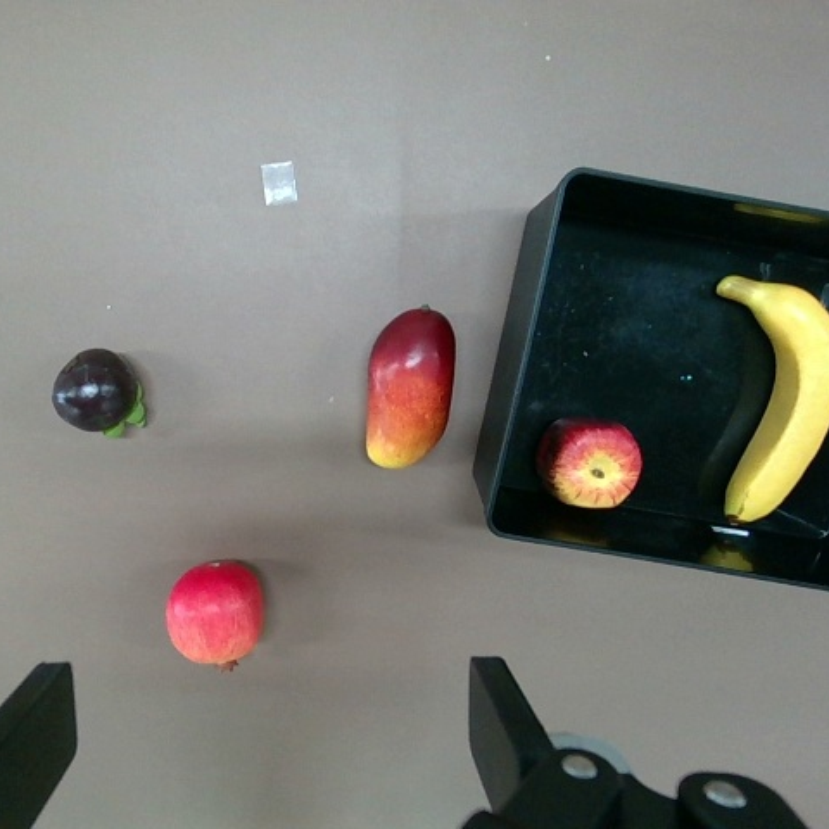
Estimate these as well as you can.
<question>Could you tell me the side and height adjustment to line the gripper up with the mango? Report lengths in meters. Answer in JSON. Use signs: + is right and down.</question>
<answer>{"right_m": 0.077, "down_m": -0.060}</answer>
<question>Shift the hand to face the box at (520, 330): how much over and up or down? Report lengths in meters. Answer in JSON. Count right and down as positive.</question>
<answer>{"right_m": 0.145, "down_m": -0.098}</answer>
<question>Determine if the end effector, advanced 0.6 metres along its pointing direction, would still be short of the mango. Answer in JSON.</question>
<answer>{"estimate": false}</answer>
